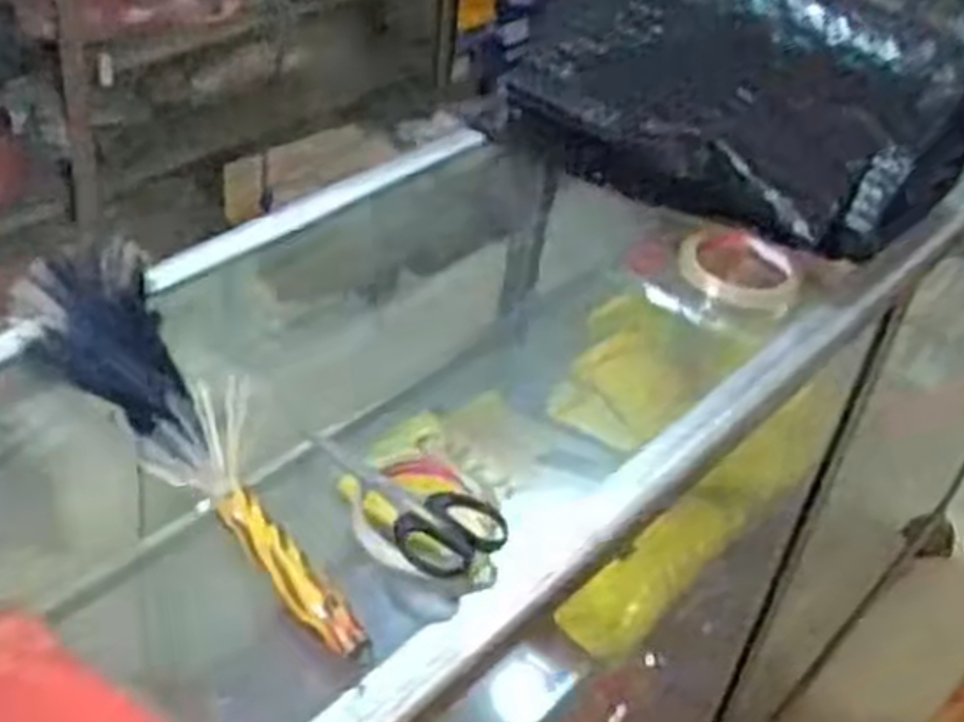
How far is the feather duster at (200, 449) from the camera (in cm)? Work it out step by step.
Edges: (46, 255), (346, 654)
Real size: about 28.2 cm
Size in the image = sqrt((346 - 46)^2 + (654 - 255)^2) = 499 px
Focal length: about 1290 px
Distance from the camera = focal length * real size / size in the image = 1290 * 28.2 / 499 = 72.9 cm
